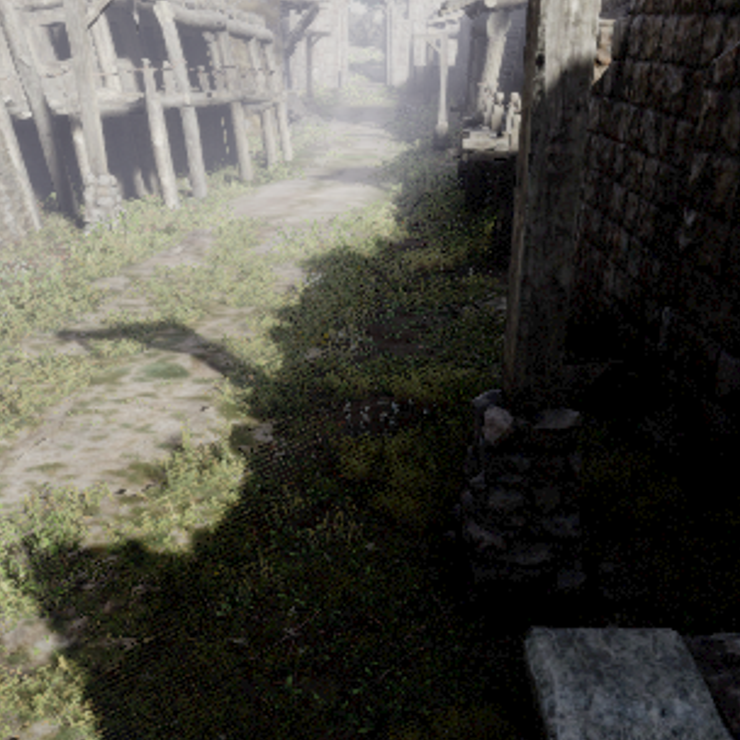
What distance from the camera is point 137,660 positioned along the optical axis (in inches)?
172

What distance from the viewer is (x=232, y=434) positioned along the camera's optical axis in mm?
6973

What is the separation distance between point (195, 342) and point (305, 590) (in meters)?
5.10

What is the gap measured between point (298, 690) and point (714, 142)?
5049mm

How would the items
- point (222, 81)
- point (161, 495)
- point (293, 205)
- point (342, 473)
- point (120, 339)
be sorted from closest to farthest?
point (161, 495), point (342, 473), point (120, 339), point (293, 205), point (222, 81)

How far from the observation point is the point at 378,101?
57.1 metres

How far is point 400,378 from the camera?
800 cm

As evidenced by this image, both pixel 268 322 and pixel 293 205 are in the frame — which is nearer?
pixel 268 322

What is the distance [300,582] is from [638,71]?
22.0ft

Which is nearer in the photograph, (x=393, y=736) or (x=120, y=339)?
(x=393, y=736)

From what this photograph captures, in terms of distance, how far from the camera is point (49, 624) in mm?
4404

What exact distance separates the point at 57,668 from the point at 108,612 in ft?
1.92

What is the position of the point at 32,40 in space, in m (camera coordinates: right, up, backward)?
(-9.41, 9.04, -22.91)

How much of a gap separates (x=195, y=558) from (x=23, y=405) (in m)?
3.12

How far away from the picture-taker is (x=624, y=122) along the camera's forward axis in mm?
8991

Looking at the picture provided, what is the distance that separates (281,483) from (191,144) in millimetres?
18830

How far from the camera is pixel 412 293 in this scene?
38.1ft

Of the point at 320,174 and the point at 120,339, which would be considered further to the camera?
the point at 320,174

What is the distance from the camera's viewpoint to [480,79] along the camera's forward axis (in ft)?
64.4

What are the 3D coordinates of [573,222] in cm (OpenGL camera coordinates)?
(108, 76, -425)

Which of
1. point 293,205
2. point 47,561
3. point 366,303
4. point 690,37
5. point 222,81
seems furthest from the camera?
point 222,81

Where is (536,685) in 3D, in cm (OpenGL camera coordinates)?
(73, -139, -329)

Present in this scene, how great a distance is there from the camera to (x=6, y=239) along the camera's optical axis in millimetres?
16403
